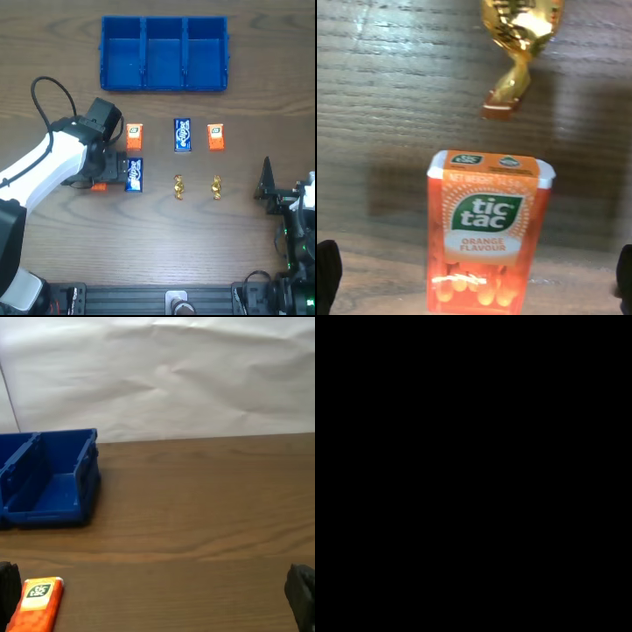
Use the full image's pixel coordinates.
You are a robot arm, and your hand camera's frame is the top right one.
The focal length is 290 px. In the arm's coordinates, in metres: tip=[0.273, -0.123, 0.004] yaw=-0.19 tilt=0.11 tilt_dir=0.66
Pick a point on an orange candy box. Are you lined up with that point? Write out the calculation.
Orange candy box: pixel (489, 231)
Spot straight below the gripper: (473, 262)
Error right in the picture ≈ 0.004 m
Error up in the picture ≈ 0.014 m
Picture right, in the arm's axes = (cos(yaw), sin(yaw)) = (cos(-0.19), sin(-0.19)) = (0.982, -0.189)
Picture up, in the arm's axes = (-sin(yaw), cos(yaw)) = (0.189, 0.982)
Move = error right × picture right + error up × picture up = 0.004 × (0.982, -0.189) + 0.014 × (0.189, 0.982) = (0.007, 0.013) m
New position = tip + move = (0.273, -0.123) + (0.007, 0.013) = (0.280, -0.110) m
Length of the move = √(0.007² + 0.013²) = 0.015 m
Lined up (within 0.02 m)? 0.015 < 0.02, so yes
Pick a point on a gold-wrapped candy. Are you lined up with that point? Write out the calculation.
Gold-wrapped candy: pixel (519, 20)
Spot straight below the gripper: (473, 262)
Error right in the picture ≈ 0.012 m
Error up in the picture ≈ 0.074 m
Picture right, in the arm's axes = (cos(yaw), sin(yaw)) = (cos(-0.19), sin(-0.19)) = (0.982, -0.189)
Picture up, in the arm's axes = (-sin(yaw), cos(yaw)) = (0.189, 0.982)
Move = error right × picture right + error up × picture up = 0.012 × (0.982, -0.189) + 0.074 × (0.189, 0.982) = (0.026, 0.070) m
New position = tip + move = (0.273, -0.123) + (0.026, 0.070) = (0.299, -0.053) m
Length of the move = √(0.026² + 0.070²) = 0.075 m
Lined up (within 0.02 m)? 0.075 ≥ 0.02, so no
